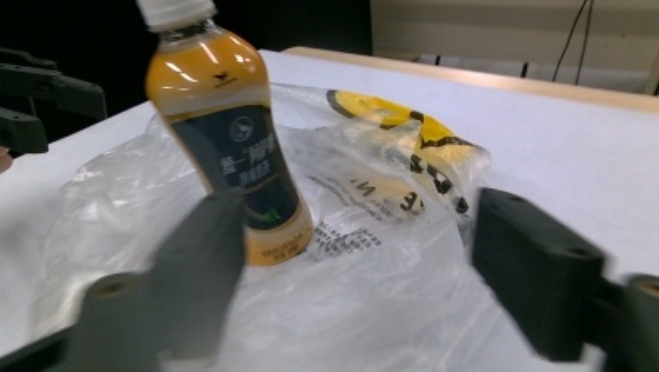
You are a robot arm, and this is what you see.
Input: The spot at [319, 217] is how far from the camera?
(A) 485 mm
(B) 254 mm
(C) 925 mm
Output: (B)
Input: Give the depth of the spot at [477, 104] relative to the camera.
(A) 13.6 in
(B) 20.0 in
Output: (A)
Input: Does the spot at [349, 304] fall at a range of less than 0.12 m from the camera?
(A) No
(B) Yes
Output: (A)
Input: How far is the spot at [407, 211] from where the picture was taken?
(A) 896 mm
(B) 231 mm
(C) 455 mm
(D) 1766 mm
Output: (B)
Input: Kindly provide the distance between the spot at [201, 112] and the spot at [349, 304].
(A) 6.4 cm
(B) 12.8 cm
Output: (B)
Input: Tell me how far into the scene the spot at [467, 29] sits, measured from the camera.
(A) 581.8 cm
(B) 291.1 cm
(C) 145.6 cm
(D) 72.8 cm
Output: (C)
